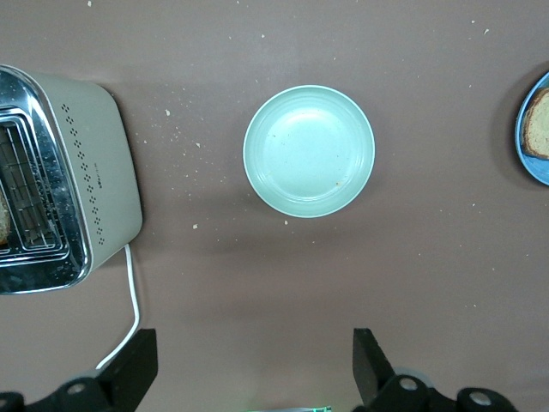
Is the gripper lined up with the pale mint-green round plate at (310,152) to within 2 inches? no
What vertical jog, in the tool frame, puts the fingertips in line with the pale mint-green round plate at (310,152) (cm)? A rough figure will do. Up 12 centimetres.
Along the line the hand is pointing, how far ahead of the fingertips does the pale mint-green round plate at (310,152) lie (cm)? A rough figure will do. 37 centimetres.
